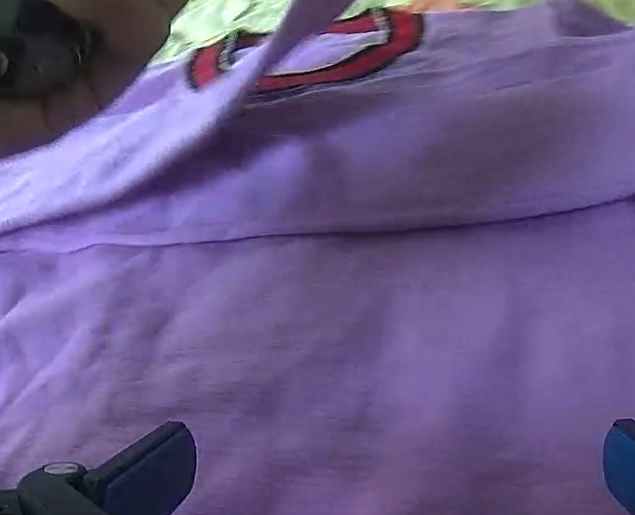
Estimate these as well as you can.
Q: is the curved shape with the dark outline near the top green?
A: no, it's red
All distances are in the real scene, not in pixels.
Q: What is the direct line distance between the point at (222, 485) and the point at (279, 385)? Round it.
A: 4 centimeters
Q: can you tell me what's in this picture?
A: a purple piece of fabric with a red, dark-edged design near the top is spread out below the gripper, with part of a hand at the upper left and a patch of green and orange behind it.
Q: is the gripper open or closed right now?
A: it's open
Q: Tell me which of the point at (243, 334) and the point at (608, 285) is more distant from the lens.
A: the point at (243, 334)
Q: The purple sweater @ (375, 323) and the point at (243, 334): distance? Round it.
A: 5 centimeters
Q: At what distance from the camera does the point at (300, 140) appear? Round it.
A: 33 centimeters
